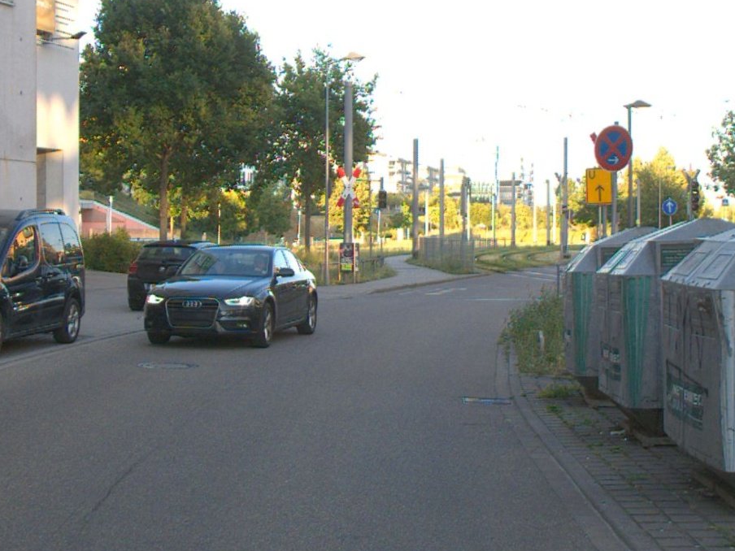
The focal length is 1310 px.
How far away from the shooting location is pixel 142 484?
26.2ft

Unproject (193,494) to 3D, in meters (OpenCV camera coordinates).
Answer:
(-1.02, 1.23, 7.73)

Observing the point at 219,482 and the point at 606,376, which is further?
the point at 606,376

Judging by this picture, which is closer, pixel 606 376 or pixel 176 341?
pixel 606 376

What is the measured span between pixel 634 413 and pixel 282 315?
30.6ft

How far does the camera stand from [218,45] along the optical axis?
48809 mm

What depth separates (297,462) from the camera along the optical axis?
9049 millimetres

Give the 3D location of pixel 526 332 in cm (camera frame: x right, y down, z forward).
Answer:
(231, 80, 1932)

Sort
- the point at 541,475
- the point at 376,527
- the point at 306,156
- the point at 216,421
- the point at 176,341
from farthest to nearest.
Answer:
the point at 306,156
the point at 176,341
the point at 216,421
the point at 541,475
the point at 376,527

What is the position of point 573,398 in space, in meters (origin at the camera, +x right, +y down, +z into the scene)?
(2.02, 1.15, 13.03)

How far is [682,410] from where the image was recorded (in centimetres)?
827

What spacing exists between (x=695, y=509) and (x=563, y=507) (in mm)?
723

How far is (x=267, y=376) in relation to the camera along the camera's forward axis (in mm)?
14776

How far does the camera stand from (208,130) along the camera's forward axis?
164 feet

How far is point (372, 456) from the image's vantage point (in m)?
9.27

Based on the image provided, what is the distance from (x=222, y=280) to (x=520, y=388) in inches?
246

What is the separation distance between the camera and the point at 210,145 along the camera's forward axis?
50693mm

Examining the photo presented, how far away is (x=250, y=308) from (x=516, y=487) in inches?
426

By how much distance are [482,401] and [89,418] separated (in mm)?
4039

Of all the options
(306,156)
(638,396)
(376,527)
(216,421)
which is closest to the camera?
(376,527)

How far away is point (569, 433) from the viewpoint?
10.7 m

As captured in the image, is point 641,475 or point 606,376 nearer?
point 641,475

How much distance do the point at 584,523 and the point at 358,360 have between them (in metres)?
9.69
